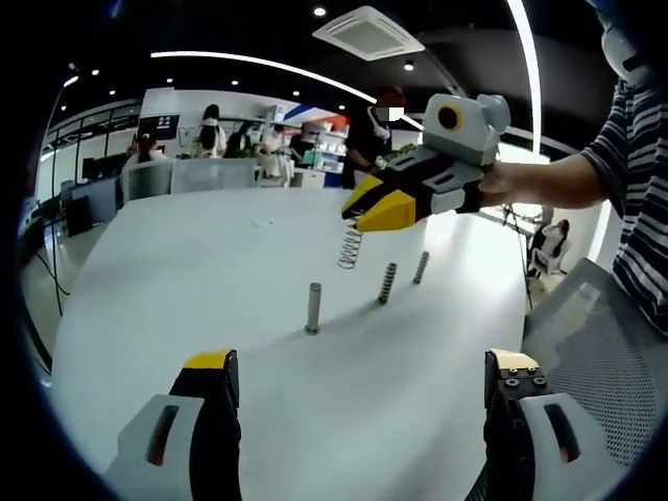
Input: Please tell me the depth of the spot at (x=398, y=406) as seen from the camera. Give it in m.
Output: 0.156 m
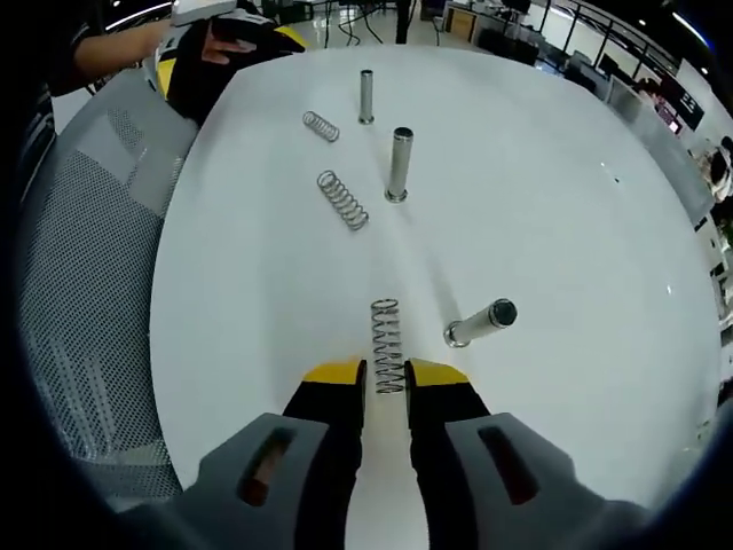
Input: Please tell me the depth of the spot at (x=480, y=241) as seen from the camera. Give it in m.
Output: 0.162 m
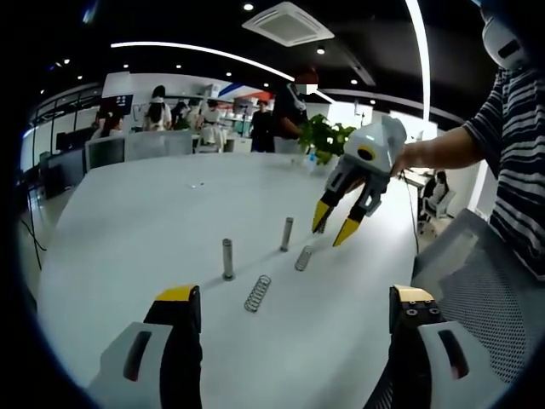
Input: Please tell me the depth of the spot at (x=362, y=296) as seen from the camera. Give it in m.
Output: 0.219 m
